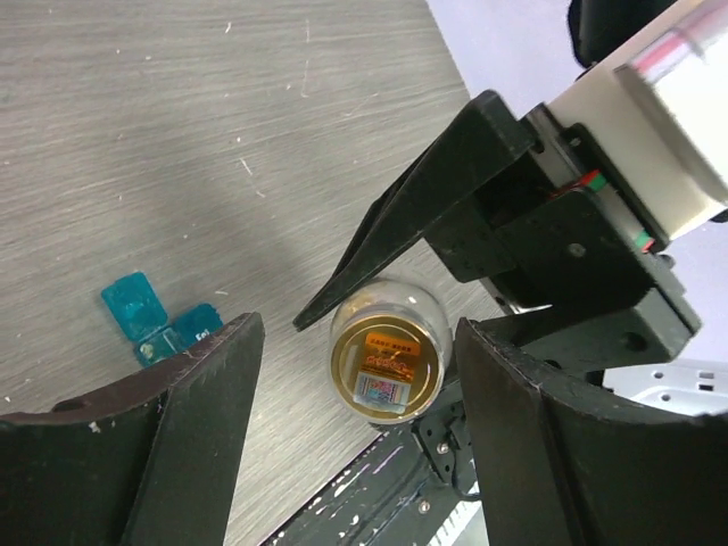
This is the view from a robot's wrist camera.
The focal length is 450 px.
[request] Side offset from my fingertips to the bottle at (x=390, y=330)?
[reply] 0.011 meters right
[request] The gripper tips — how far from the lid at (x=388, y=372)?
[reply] 0.018 meters
